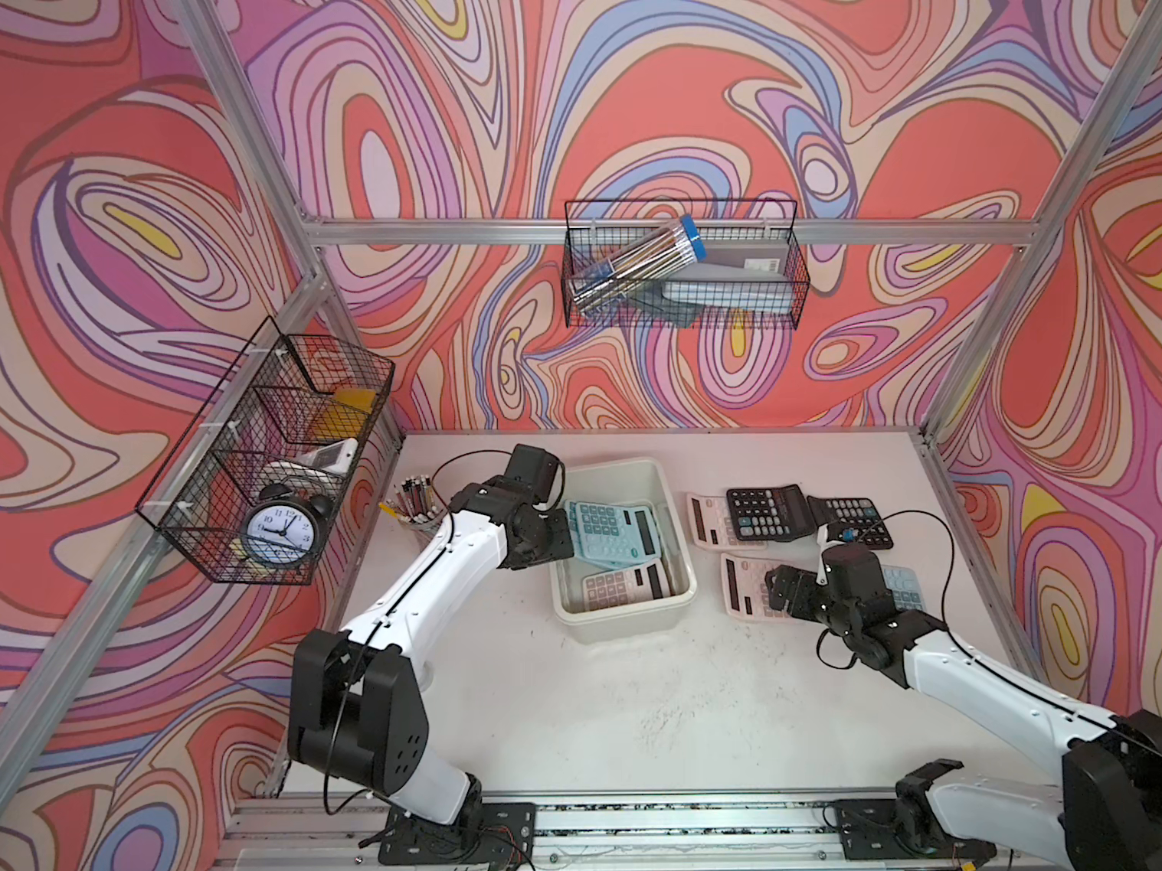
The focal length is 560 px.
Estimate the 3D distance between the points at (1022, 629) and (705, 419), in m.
0.710
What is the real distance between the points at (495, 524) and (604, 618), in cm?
28.9
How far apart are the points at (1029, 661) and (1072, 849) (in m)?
0.593
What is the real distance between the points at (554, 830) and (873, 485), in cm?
83.9
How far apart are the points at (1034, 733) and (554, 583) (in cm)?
58.5
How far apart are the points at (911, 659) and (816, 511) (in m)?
0.483
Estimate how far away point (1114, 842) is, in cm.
41.1
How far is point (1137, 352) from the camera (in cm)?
74.8
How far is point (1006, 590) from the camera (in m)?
1.027
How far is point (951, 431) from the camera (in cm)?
121.0
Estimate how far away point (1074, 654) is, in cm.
86.3
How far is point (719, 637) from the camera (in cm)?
92.9
